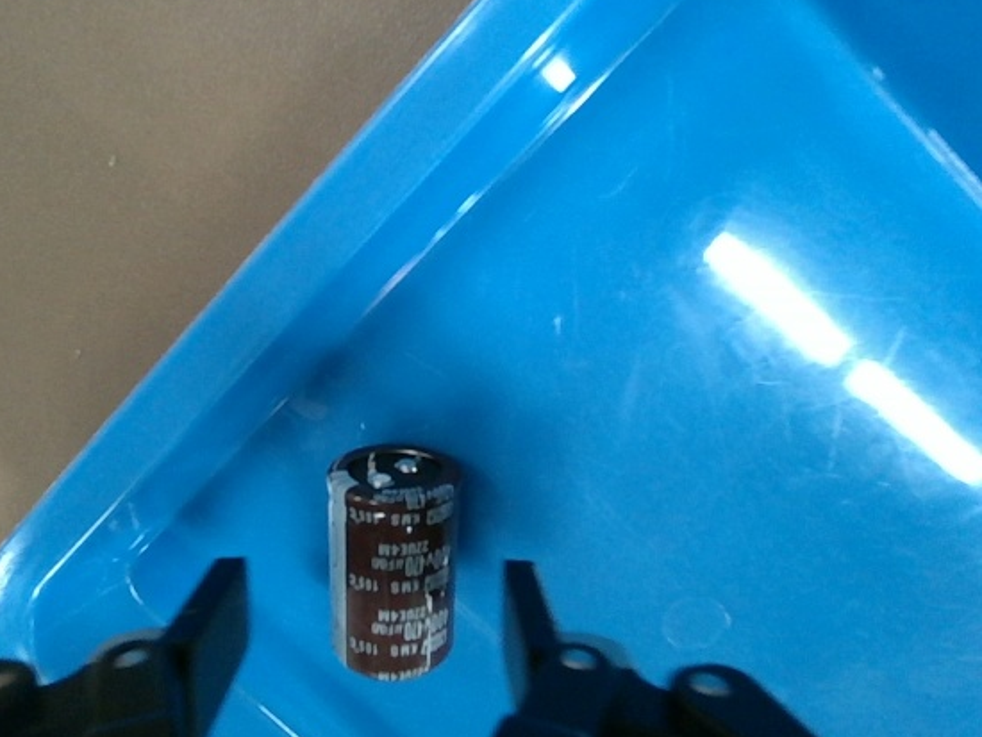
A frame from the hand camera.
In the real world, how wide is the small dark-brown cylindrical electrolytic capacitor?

3 centimeters

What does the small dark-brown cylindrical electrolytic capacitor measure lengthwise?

5 centimeters

